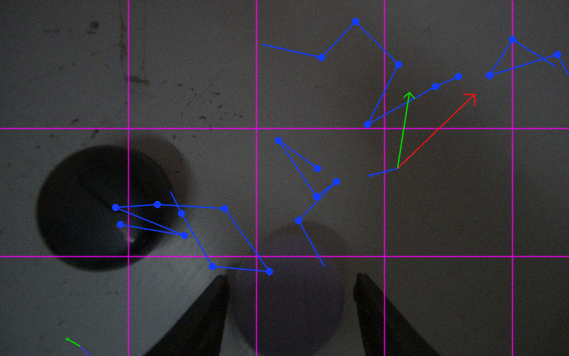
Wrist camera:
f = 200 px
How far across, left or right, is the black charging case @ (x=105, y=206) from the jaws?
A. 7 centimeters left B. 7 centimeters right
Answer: A.
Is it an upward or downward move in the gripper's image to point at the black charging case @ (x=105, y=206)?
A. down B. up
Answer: B.
